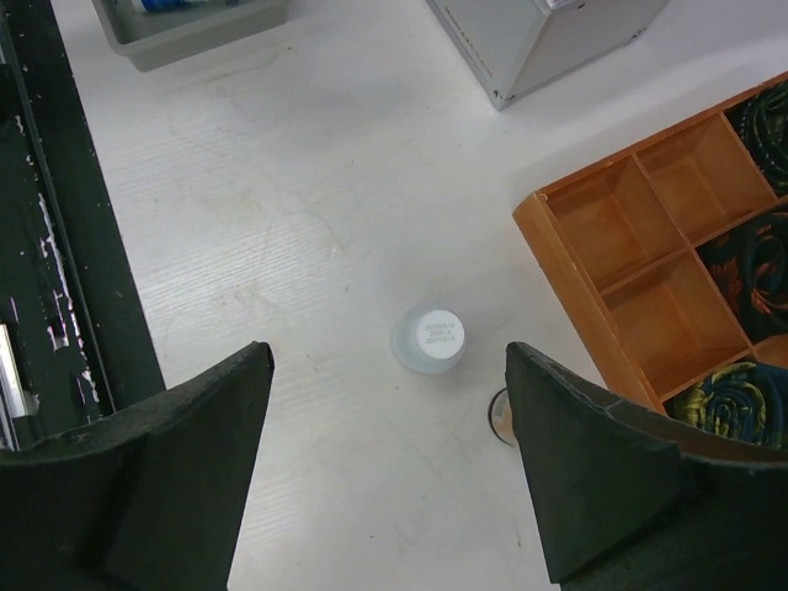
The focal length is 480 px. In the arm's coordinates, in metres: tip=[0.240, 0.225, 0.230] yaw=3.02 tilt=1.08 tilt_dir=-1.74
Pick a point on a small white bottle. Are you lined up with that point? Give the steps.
Small white bottle: at (427, 339)
Where the gripper would land if lowered straight down: (365, 374)
Offset right in the picture ≈ 0.032 m
Offset up in the picture ≈ 0.017 m
Picture right, in the arm's axes = (cos(yaw), sin(yaw)) = (cos(3.02), sin(3.02)) = (-0.993, 0.121)
Picture up, in the arm's axes = (-sin(yaw), cos(yaw)) = (-0.121, -0.993)
Move = offset right * picture right + offset up * picture up = 0.032 * (-0.993, 0.121) + 0.017 * (-0.121, -0.993) = (-0.034, -0.013) m
New position = tip + move = (0.240, 0.225) + (-0.034, -0.013) = (0.206, 0.212) m
Length of the move = sqrt((-0.034)^2 + (-0.013)^2) = 0.036 m
Lined up (within 0.02 m)? 0.036 >= 0.02, so no
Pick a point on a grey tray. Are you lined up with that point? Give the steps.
Grey tray: at (156, 40)
Where the gripper would land if lowered straight down: (365, 374)
Offset right in the picture ≈ -0.163 m
Offset up in the picture ≈ 0.251 m
Picture right, in the arm's axes = (cos(yaw), sin(yaw)) = (cos(3.02), sin(3.02)) = (-0.993, 0.121)
Picture up, in the arm's axes = (-sin(yaw), cos(yaw)) = (-0.121, -0.993)
Move = offset right * picture right + offset up * picture up = -0.163 * (-0.993, 0.121) + 0.251 * (-0.121, -0.993) = (0.131, -0.269) m
New position = tip + move = (0.240, 0.225) + (0.131, -0.269) = (0.371, -0.044) m
Length of the move = sqrt(0.131^2 + (-0.269)^2) = 0.299 m
Lined up (within 0.02 m)? 0.299 >= 0.02, so no
